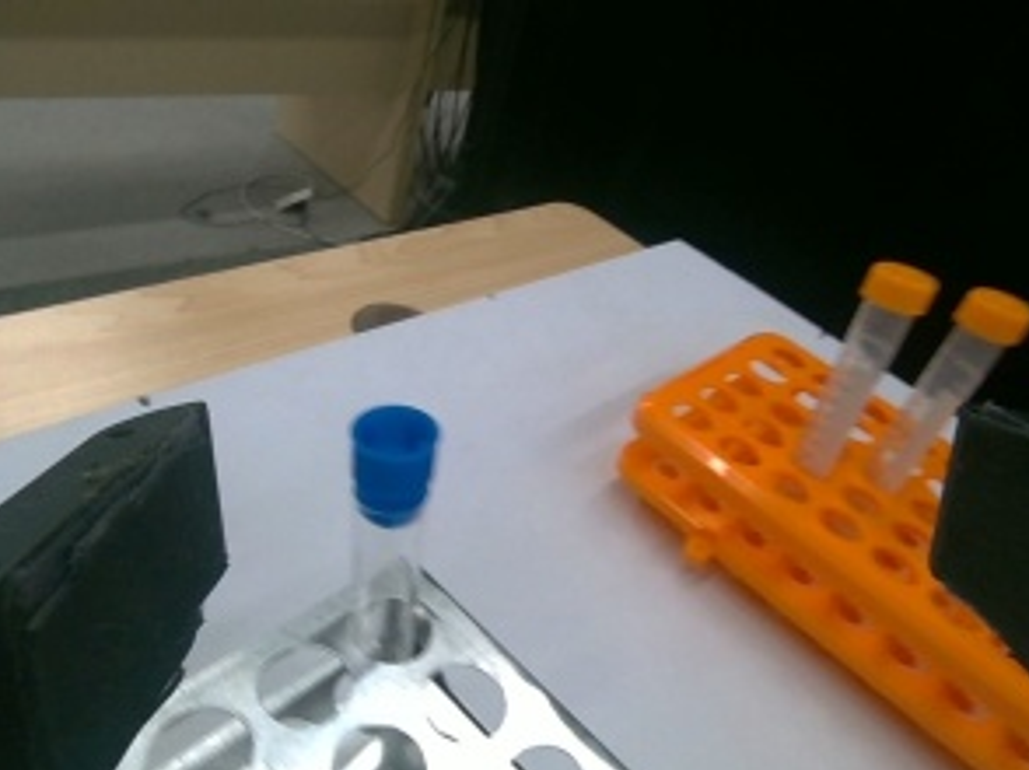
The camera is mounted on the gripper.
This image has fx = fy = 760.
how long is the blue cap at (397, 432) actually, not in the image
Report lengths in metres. 0.023
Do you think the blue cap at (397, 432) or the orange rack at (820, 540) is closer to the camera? blue cap
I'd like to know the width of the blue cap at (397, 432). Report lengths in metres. 0.014
